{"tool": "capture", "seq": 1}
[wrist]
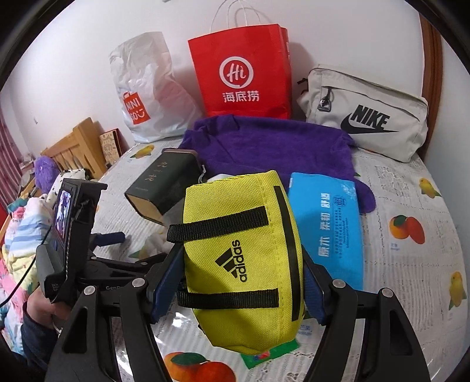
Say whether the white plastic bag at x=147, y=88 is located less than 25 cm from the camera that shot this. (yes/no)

No

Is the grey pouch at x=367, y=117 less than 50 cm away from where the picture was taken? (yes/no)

Yes

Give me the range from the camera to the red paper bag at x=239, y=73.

34.9 cm

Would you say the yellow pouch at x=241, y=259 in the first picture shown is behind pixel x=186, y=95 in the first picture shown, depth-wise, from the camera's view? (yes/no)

No

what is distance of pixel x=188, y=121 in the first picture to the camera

45.6 cm

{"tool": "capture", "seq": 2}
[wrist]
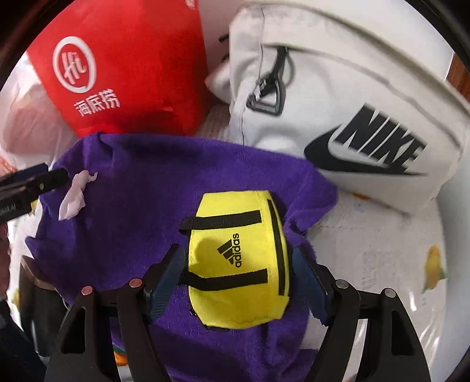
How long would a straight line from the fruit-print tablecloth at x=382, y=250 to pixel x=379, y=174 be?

8.3 cm

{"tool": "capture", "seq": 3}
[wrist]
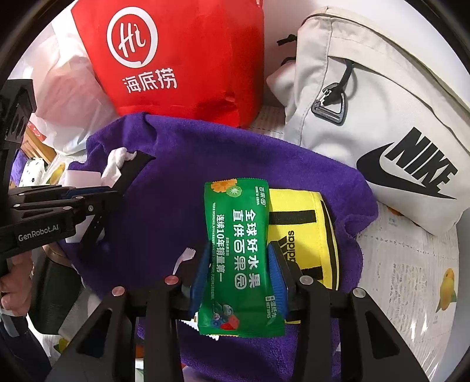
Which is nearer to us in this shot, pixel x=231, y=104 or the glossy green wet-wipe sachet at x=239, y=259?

The glossy green wet-wipe sachet at x=239, y=259

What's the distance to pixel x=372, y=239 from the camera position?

14.7 cm

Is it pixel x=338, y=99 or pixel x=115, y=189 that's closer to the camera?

Pixel x=338, y=99

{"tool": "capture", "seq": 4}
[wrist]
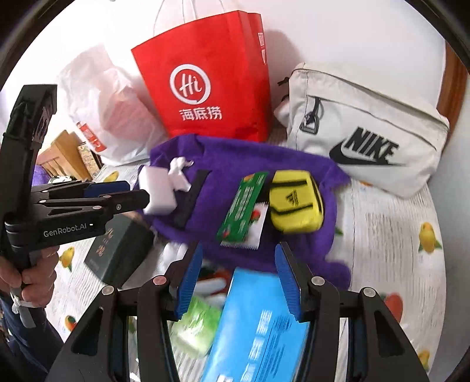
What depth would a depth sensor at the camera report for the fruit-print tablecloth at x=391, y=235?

20.8 cm

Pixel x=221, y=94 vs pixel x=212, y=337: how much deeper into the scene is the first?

11.1 cm

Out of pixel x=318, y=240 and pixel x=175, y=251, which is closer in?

Pixel x=318, y=240

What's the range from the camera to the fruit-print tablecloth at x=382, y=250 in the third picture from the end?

14.6 cm

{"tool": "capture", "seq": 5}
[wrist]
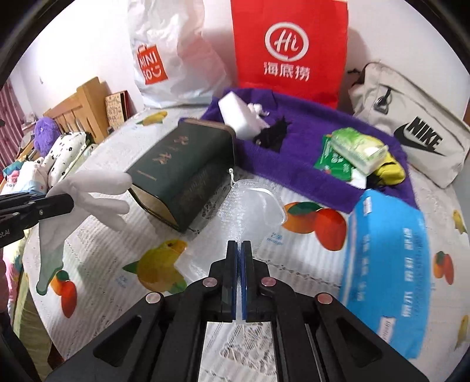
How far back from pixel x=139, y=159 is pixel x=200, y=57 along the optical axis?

10.9 cm

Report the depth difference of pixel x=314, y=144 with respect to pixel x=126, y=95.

-31.4 cm

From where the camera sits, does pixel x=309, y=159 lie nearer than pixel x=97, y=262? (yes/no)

No

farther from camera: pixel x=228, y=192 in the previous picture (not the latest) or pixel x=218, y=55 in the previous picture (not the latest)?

Pixel x=228, y=192 in the previous picture (not the latest)

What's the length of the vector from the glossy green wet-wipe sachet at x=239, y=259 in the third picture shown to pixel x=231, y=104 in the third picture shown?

15.1 cm

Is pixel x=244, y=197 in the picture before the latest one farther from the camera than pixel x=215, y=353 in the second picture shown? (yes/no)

Yes

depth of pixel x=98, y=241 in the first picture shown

18.9 cm

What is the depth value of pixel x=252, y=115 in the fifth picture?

24.8 cm

